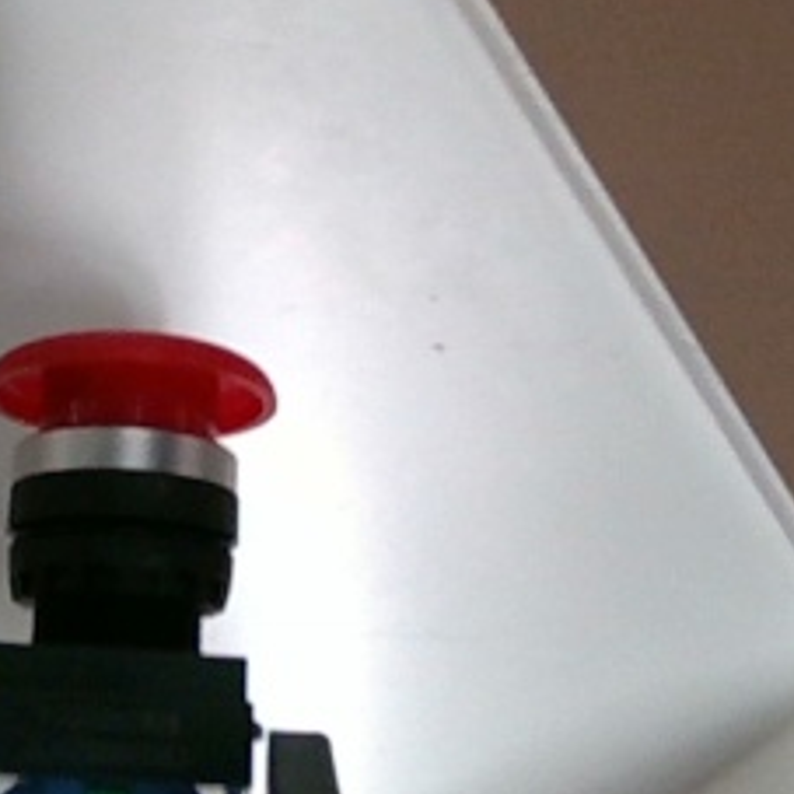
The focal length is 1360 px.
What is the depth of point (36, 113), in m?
0.22
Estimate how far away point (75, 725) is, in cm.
14.2
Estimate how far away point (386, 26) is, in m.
0.23
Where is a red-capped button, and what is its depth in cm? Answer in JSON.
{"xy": [166, 383], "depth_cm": 16.7}
